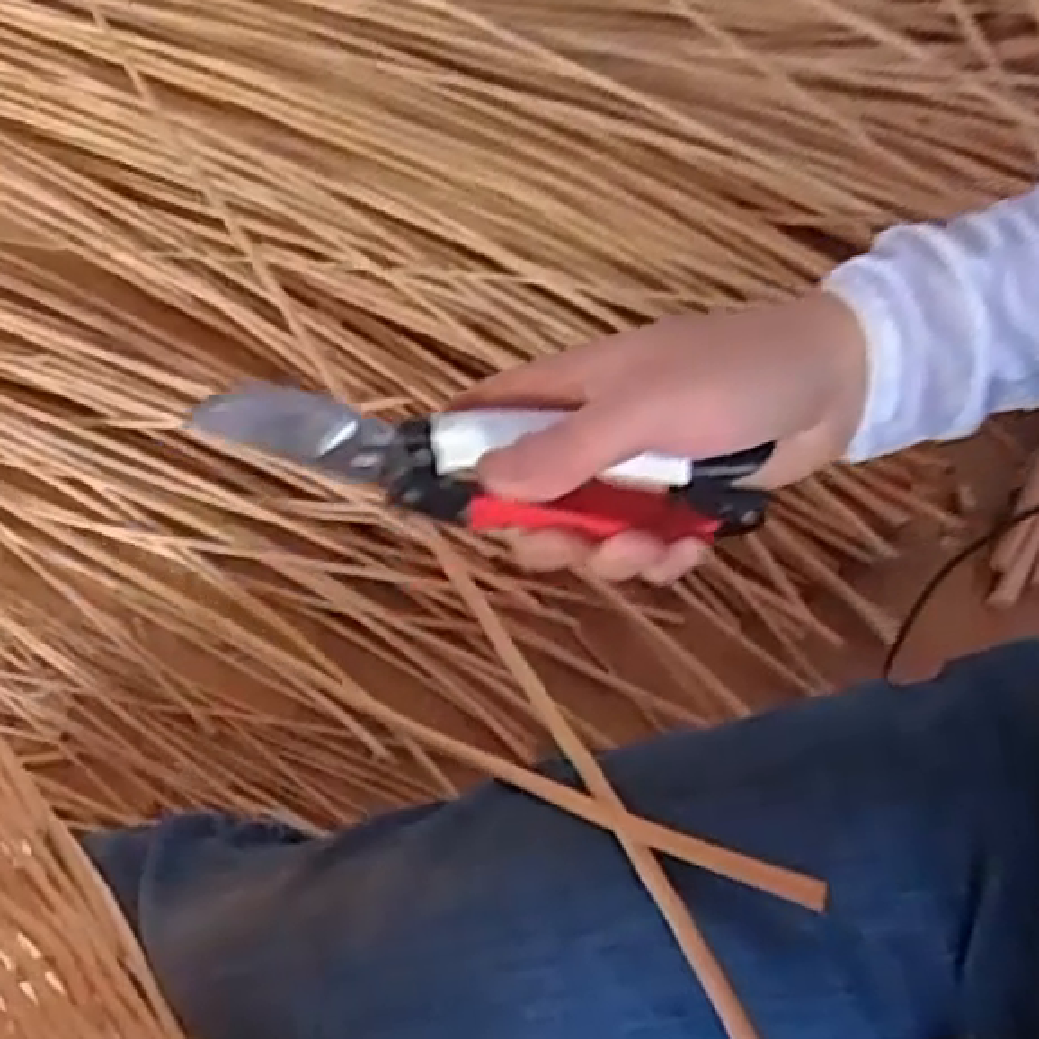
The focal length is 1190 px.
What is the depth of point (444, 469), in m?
0.393
